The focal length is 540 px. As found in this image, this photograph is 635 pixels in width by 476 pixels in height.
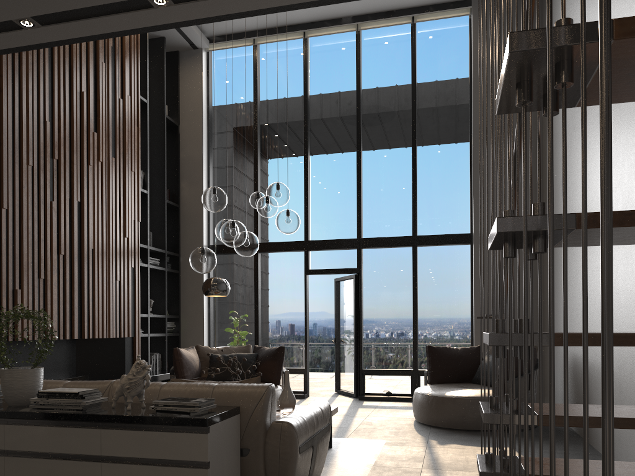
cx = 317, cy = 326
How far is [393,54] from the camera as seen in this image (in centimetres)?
847

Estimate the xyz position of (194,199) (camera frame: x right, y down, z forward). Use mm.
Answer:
(-2040, -2107, 8995)

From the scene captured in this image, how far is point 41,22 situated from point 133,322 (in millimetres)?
5086

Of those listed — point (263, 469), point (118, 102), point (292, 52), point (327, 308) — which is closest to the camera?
point (263, 469)

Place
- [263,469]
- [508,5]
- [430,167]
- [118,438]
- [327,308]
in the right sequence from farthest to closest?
[327,308] → [430,167] → [263,469] → [118,438] → [508,5]

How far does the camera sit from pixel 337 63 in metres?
8.69

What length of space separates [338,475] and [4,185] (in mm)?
4223

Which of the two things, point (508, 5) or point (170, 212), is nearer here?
point (508, 5)

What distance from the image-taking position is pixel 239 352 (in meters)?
7.44

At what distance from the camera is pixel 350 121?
8.63 meters

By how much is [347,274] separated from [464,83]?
18.3 meters

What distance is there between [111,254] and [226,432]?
494 centimetres

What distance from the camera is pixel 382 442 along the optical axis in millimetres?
5224

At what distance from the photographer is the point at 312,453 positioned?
3.30 m

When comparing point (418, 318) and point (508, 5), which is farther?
point (418, 318)

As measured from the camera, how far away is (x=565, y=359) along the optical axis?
2.69ft

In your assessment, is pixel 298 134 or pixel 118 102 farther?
pixel 298 134

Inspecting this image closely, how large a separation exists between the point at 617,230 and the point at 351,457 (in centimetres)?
386

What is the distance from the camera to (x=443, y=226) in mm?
8285

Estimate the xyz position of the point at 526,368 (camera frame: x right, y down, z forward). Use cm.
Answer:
(34, 7, 89)

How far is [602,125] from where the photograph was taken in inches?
16.7

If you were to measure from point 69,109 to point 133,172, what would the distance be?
1313mm

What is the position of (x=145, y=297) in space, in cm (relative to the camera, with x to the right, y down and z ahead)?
(-257, -43, 810)
